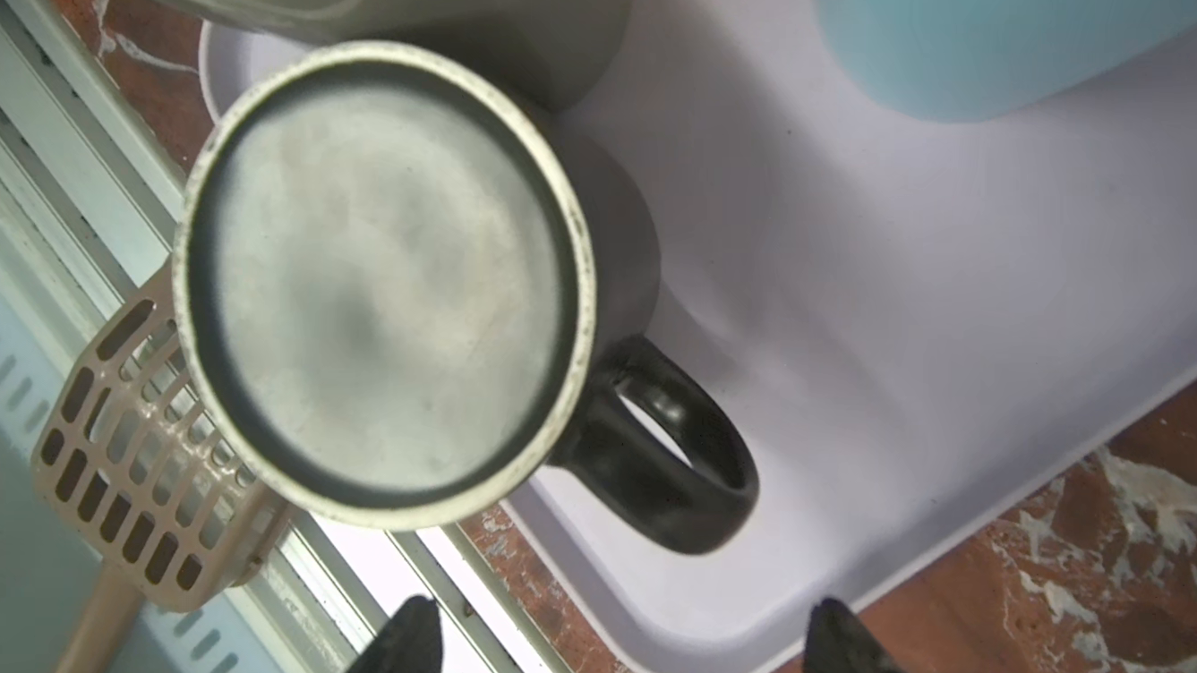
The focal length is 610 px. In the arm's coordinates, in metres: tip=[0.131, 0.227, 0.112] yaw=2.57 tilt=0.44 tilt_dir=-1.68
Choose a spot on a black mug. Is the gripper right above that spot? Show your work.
Black mug: at (382, 286)
Spot straight below the gripper: (642, 515)
Offset right in the picture ≈ -0.045 m
Offset up in the picture ≈ 0.048 m
Picture right, in the arm's axes = (cos(yaw), sin(yaw)) = (cos(2.57), sin(2.57)) = (-0.841, 0.541)
Picture up, in the arm's axes = (-sin(yaw), cos(yaw)) = (-0.541, -0.841)
Move = offset right * picture right + offset up * picture up = -0.045 * (-0.841, 0.541) + 0.048 * (-0.541, -0.841) = (0.012, -0.065) m
New position = tip + move = (0.131, 0.227) + (0.012, -0.065) = (0.143, 0.162) m
Length of the move = sqrt(0.012^2 + (-0.065)^2) = 0.066 m
Lined up (within 0.02 m)? 0.066 >= 0.02, so no
